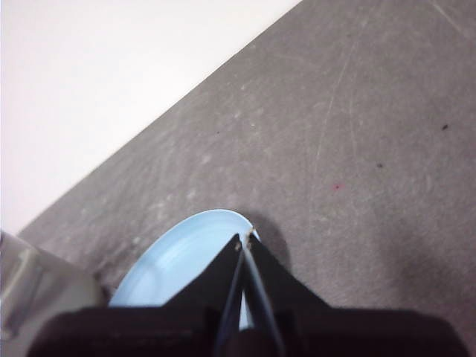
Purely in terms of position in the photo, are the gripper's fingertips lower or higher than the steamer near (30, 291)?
higher
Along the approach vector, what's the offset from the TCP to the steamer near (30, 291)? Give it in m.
approximately 0.103 m
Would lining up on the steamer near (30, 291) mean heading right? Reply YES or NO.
NO
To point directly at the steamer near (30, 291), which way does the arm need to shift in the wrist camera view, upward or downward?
down
